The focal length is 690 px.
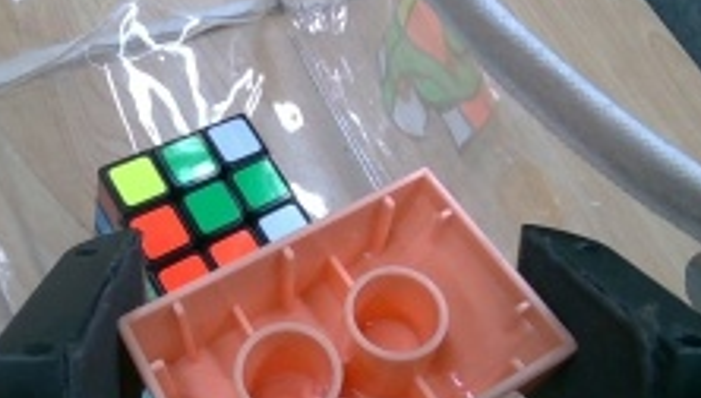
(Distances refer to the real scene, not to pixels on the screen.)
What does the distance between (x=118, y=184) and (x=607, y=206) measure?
0.786ft

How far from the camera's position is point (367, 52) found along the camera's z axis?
0.34 m

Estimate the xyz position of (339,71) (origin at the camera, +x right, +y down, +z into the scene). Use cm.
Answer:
(-0.6, -6.0, 32.7)

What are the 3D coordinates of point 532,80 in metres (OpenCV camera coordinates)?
(0.024, -0.016, 0.097)

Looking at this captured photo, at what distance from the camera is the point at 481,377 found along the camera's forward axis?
0.09m

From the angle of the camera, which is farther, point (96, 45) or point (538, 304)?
point (96, 45)

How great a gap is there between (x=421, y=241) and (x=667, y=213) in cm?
3.1

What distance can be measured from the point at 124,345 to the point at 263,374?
0.02 meters

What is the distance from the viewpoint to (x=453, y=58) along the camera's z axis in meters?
0.36

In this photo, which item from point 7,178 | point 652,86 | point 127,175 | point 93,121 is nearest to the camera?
point 127,175

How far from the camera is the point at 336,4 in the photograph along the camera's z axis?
0.34 meters

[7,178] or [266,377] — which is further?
[7,178]

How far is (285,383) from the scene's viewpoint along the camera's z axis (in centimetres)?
8.7

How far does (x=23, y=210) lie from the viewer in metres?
0.25

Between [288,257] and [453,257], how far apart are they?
23 millimetres

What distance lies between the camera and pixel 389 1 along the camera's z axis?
35.8cm

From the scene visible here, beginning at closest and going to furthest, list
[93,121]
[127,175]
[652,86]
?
1. [127,175]
2. [93,121]
3. [652,86]

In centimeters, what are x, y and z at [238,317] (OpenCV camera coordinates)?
(-1.5, 1.6, 8.8)

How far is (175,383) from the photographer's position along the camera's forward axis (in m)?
0.09

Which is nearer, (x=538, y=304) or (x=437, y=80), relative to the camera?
(x=538, y=304)

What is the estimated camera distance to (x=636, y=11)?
0.42 meters

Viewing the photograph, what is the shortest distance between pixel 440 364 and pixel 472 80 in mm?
280
